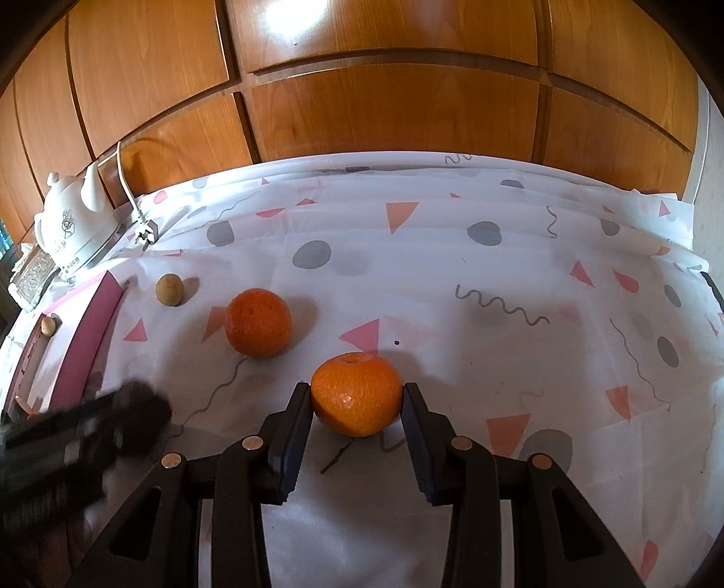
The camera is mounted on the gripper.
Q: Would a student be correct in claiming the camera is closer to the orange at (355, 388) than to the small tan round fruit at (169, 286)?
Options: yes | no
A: yes
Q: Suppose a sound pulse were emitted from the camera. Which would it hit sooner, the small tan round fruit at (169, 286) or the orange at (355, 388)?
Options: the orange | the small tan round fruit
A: the orange
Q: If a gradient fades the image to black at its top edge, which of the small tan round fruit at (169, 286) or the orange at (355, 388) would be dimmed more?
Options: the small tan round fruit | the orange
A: the small tan round fruit
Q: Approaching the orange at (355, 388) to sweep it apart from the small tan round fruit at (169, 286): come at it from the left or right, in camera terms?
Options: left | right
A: left
